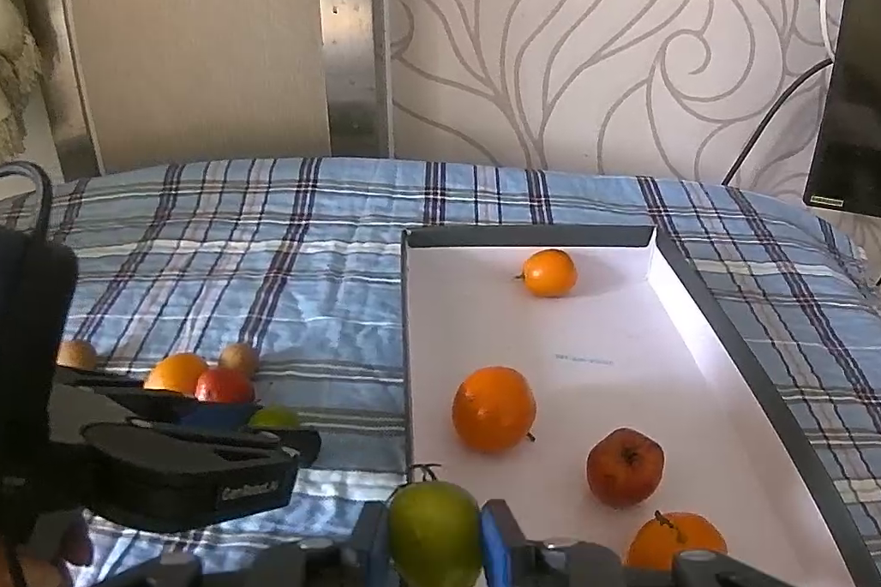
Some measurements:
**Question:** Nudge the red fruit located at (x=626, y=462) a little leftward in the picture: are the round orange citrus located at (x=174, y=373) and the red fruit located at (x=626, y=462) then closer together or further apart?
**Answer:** closer together

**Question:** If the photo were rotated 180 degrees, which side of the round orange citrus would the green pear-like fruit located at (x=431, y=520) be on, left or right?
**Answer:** left

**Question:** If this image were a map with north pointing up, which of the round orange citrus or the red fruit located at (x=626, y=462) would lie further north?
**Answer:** the round orange citrus

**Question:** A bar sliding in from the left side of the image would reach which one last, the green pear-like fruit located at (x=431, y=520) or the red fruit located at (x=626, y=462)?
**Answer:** the red fruit

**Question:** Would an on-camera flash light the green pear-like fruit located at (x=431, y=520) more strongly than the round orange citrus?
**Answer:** yes

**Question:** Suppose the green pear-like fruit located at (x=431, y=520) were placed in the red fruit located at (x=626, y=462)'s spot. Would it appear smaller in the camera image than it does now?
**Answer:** yes

